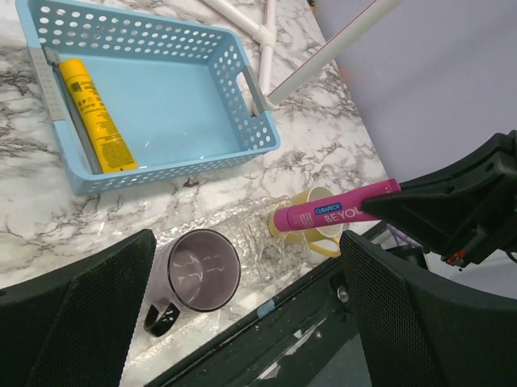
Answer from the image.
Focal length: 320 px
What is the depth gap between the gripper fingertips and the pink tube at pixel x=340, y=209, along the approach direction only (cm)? 11.5 cm
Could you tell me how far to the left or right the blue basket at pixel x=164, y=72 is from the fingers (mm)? Left by 146 mm
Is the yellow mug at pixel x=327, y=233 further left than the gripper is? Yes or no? No
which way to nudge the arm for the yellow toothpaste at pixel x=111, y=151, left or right Left
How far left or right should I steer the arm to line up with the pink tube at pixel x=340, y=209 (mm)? Right by 87 mm
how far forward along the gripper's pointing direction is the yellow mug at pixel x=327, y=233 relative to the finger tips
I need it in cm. 18.0 cm
